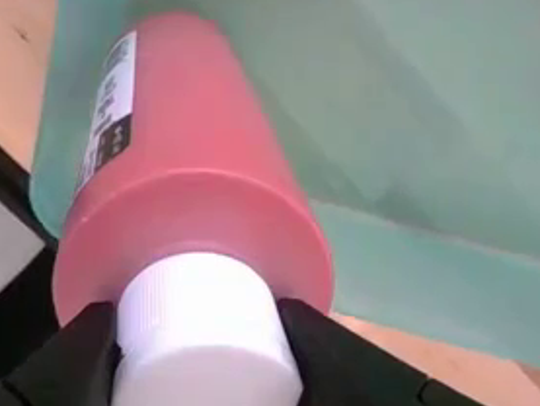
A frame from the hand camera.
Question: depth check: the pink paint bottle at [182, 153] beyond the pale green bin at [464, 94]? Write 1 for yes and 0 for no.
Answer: 0

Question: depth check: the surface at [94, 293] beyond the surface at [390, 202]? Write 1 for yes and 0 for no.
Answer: 0

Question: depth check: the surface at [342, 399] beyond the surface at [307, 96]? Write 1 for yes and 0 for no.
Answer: 0

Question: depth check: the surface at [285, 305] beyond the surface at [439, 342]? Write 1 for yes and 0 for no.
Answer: 0

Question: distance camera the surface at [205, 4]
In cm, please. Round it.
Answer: That's 23 cm.

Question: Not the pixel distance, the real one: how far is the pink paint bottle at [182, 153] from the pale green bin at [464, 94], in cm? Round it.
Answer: My estimate is 16 cm.

